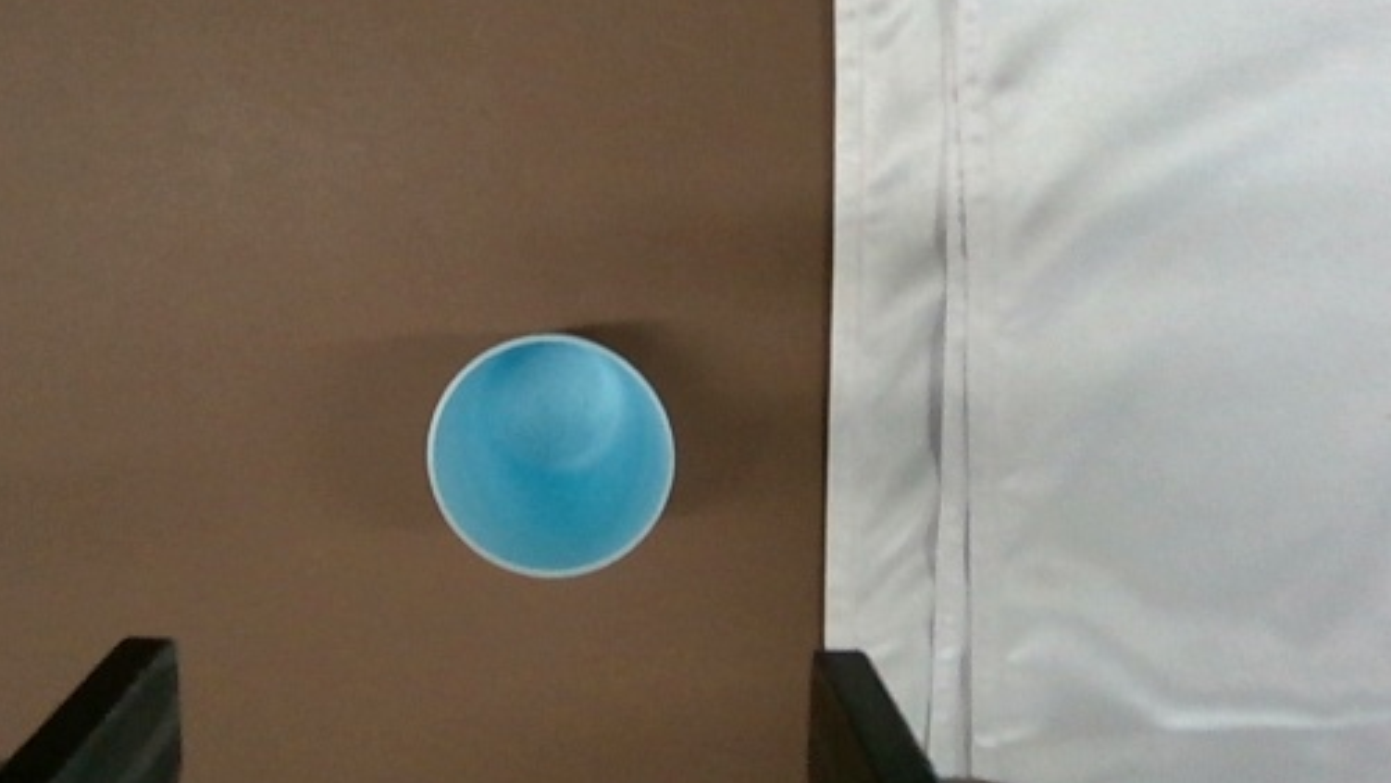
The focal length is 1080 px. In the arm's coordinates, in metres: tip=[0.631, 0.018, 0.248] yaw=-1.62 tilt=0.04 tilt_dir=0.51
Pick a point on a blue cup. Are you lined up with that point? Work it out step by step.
Blue cup: pixel (551, 434)
Spot straight below the gripper: (552, 417)
Error right in the image ≈ -0.001 m
Error up in the image ≈ -0.006 m
Image right, in the arm's axes = (cos(yaw), sin(yaw)) = (cos(-1.62), sin(-1.62)) = (-0.049, -0.999)
Image up, in the arm's axes = (-sin(yaw), cos(yaw)) = (0.999, -0.049)
Move = error right · image right + error up · image up = -0.001 · (-0.049, -0.999) + (-0.006) · (0.999, -0.049) = (-0.006, 0.001) m
Target = tip + move = (0.631, 0.018) + (-0.006, 0.001) = (0.625, 0.019) m
Length of the move = √((-0.006)² + 0.001²) = 0.006 m
Lined up (within 0.02 m)? 0.006 < 0.02, so yes
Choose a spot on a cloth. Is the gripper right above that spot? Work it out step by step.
Cloth: pixel (1139, 459)
Spot straight below the gripper: (552, 417)
Error right in the image ≈ 0.225 m
Error up in the image ≈ -0.019 m
Image right, in the arm's axes = (cos(yaw), sin(yaw)) = (cos(-1.62), sin(-1.62)) = (-0.049, -0.999)
Image up, in the arm's axes = (-sin(yaw), cos(yaw)) = (0.999, -0.049)
Move = error right · image right + error up · image up = 0.225 · (-0.049, -0.999) + (-0.019) · (0.999, -0.049) = (-0.030, -0.224) m
Target = tip + move = (0.631, 0.018) + (-0.030, -0.224) = (0.601, -0.206) m
Length of the move = √((-0.030)² + (-0.224)²) = 0.226 m
Lined up (within 0.02 m)? 0.226 ≥ 0.02, so no
